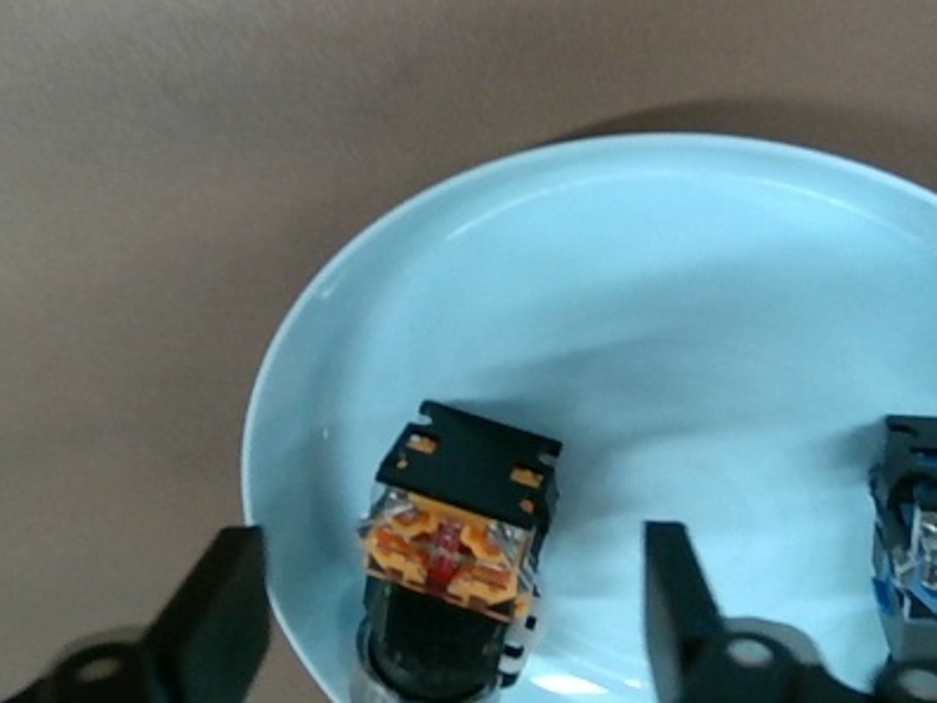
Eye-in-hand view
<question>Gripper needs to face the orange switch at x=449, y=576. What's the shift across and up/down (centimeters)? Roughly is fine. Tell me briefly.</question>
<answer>Roughly 0 centimeters left and 1 centimeter down.</answer>
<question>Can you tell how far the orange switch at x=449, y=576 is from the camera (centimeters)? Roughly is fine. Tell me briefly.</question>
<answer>About 18 centimeters.</answer>
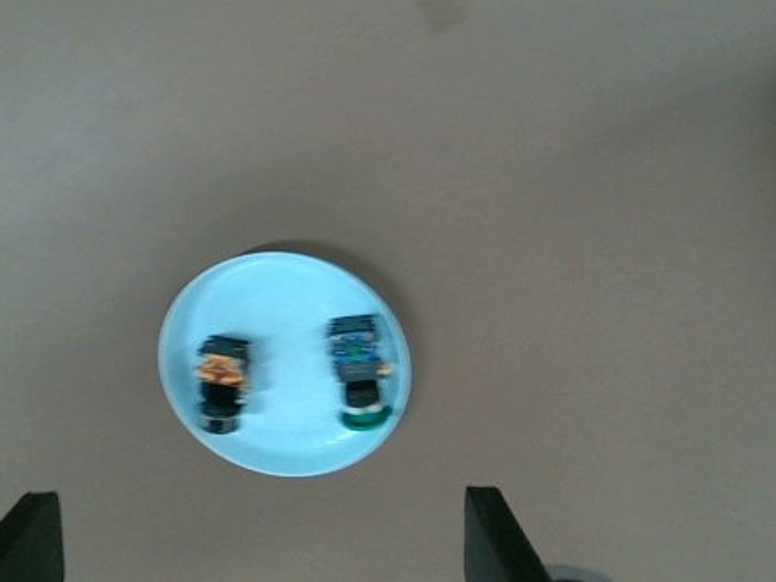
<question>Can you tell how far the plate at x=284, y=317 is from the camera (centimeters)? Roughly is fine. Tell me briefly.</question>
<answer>About 51 centimeters.</answer>
